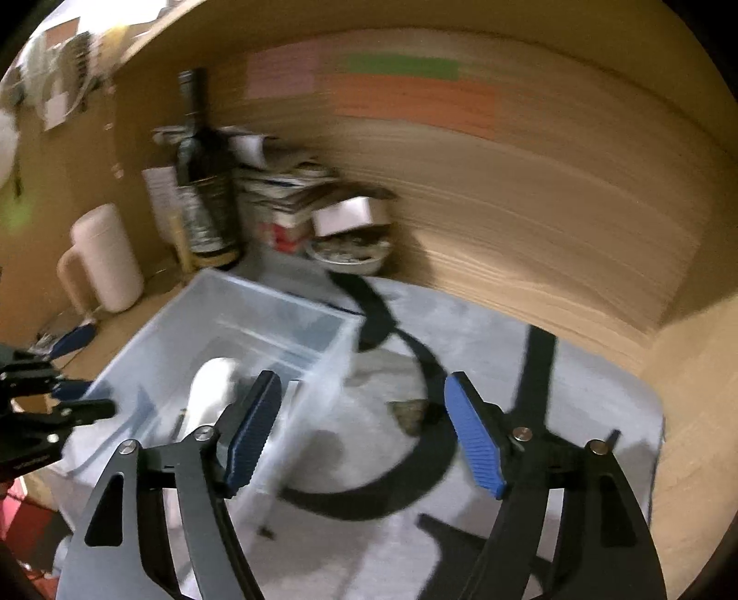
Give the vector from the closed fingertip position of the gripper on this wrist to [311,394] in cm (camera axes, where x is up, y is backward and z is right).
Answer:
(-2.1, -5.0, -3.4)

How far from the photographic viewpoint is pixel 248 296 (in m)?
0.243

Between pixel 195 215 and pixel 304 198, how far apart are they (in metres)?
0.132

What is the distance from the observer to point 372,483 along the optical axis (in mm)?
187

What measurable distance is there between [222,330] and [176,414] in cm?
10.6

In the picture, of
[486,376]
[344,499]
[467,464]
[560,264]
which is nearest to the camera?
[344,499]

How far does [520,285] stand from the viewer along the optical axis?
13.34 inches

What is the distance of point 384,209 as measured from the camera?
0.370 m

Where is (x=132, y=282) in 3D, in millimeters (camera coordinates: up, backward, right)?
(35, -321, -337)

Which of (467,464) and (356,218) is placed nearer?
(467,464)

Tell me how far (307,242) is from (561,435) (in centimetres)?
37.1

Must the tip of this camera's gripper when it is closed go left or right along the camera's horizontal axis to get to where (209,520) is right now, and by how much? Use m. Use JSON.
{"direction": "left", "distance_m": 0.034}

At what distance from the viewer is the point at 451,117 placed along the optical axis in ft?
0.866

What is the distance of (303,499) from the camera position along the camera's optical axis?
17.4 cm

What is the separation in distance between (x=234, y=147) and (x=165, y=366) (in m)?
0.252

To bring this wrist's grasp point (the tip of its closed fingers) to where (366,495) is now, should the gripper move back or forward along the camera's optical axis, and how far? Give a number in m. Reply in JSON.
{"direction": "forward", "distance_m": 0.050}

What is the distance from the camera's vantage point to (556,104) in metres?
0.191

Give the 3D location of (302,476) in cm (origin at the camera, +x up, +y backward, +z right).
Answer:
(-13.0, -18.8, -4.5)

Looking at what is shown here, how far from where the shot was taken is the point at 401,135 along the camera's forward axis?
12.06 inches

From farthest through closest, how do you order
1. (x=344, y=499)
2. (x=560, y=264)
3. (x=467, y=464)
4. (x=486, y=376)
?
(x=560, y=264)
(x=486, y=376)
(x=467, y=464)
(x=344, y=499)

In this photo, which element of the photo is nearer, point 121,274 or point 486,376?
point 486,376

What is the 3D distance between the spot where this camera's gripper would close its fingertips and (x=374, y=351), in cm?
15.5

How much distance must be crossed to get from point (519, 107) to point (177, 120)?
1.639 feet

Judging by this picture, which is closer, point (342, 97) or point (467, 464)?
point (467, 464)

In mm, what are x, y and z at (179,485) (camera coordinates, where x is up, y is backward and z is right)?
(-44, -50, -45)

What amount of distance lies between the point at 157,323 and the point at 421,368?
9.86 inches

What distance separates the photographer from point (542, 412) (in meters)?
0.226
